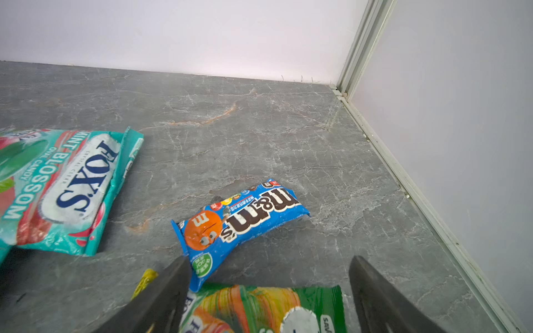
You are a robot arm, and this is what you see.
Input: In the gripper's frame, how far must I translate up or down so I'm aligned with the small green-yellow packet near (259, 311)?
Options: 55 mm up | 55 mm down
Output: 55 mm down
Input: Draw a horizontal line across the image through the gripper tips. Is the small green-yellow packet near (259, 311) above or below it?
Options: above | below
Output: below
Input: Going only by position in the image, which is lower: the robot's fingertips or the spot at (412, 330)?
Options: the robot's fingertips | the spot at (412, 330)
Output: the spot at (412, 330)
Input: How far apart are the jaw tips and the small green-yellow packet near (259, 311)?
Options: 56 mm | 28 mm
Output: 56 mm
